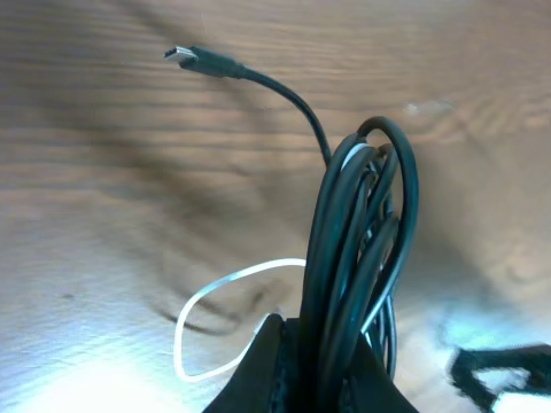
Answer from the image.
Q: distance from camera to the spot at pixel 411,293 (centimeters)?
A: 37.3 cm.
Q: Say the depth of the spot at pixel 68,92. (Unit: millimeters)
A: 239 mm.
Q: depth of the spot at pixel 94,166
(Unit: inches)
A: 9.5 in.
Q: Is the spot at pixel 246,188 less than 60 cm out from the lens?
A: Yep.
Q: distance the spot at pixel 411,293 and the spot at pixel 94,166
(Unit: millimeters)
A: 306 mm.
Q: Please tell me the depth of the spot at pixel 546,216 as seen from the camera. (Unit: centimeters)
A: 54.5 cm.
